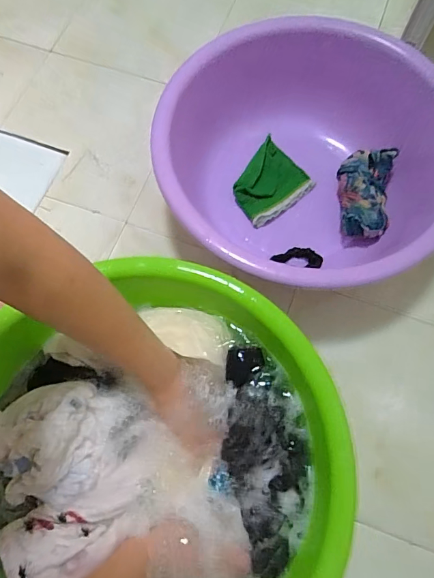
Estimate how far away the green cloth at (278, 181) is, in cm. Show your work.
Opposite edges: (240, 209), (293, 160)
Actual size ≈ 12.2 cm
Size in the image = √((293 - 240)² + (209 - 160)²) = 72 px
Focal length ≈ 410 px
Distance from the camera = focal length × actual size / size in the image = 410 × 12.2 / 72 = 69.5 cm
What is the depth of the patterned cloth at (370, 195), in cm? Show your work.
Opposite edges: (371, 150), (358, 241)
Actual size ≈ 14.6 cm
Size in the image = √((371 - 358)² + (241 - 150)²) = 92 px
Distance from the camera = focal length × actual size / size in the image = 410 × 14.6 / 92 = 65.1 cm
